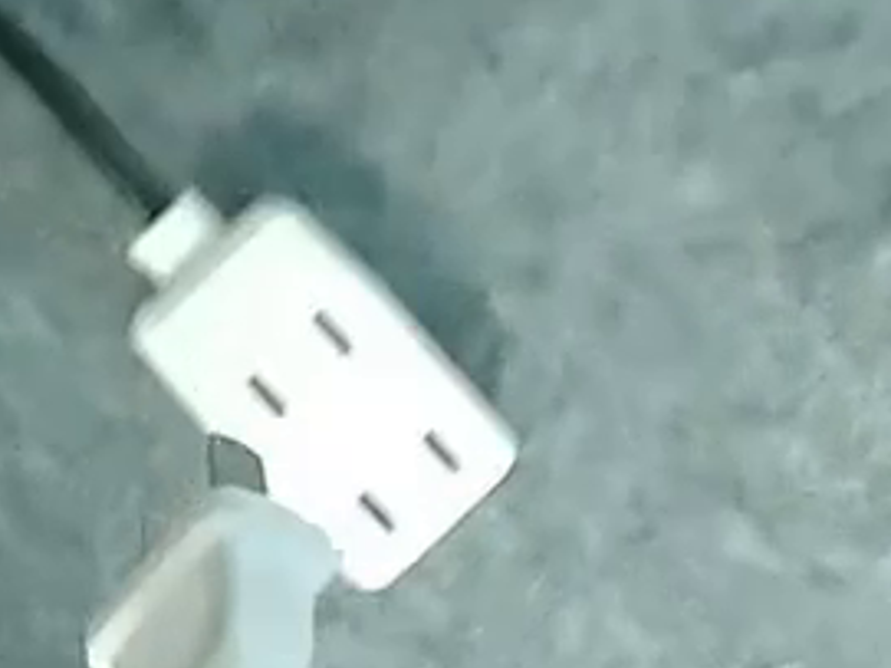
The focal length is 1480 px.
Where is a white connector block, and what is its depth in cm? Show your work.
Location: (287, 350)
Endpoints: (160, 217), (454, 524)
Size in pixels = sqrt((454 - 160)^2 + (524 - 217)^2) = 425 px
Real size: about 5.7 cm
Distance from the camera = focal length * real size / size in pixels = 1480 * 5.7 / 425 = 19.8 cm
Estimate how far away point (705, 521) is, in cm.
22.4
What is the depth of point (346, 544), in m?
0.20
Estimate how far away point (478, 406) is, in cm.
19.9
